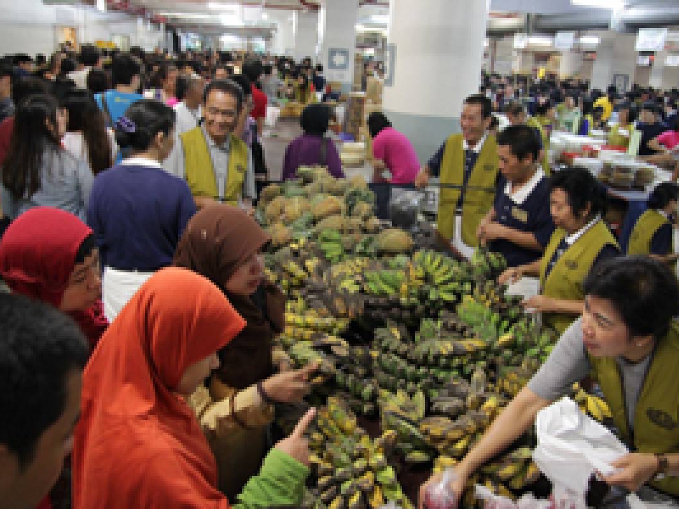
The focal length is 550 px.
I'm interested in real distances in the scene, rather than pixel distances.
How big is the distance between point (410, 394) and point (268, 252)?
4.89ft

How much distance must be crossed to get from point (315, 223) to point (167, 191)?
117cm

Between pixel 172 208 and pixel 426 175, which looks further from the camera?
pixel 426 175

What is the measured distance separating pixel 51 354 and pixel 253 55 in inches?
1024

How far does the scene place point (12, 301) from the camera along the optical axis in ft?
2.59

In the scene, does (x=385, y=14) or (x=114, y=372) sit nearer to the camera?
(x=114, y=372)

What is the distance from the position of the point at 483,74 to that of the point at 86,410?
23.8 meters

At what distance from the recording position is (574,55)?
28.2m

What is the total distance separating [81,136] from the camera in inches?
139

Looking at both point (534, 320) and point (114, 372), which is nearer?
point (114, 372)

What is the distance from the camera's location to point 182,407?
1.35 meters

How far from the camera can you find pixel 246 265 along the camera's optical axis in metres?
1.79

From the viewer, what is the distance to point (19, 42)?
14.9 metres

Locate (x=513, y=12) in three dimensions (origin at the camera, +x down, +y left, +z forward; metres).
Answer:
(-9.03, -6.50, 20.27)

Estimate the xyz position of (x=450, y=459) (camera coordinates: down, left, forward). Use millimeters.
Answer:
(626, -341, 1670)

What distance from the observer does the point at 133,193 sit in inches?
98.9

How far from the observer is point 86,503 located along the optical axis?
3.92 feet

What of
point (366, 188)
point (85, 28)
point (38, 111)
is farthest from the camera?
point (85, 28)

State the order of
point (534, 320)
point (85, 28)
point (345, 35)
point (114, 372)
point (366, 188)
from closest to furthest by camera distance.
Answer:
1. point (114, 372)
2. point (534, 320)
3. point (366, 188)
4. point (345, 35)
5. point (85, 28)

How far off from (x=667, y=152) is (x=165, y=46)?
129ft

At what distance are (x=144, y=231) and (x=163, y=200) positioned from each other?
0.17 m

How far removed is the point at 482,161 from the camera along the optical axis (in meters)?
4.11

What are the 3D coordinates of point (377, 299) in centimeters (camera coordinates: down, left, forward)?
(20, -16, 235)
